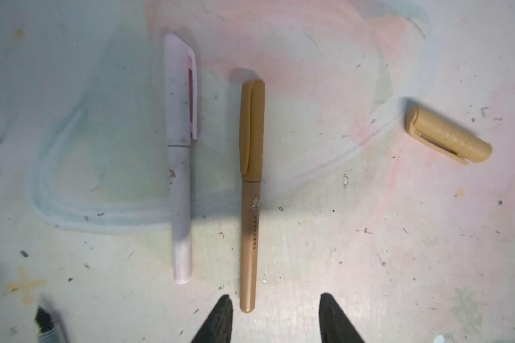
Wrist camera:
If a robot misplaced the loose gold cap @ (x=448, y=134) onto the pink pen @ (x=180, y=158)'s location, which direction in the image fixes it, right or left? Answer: right
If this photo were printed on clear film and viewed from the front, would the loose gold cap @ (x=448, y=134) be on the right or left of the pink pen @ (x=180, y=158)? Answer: right
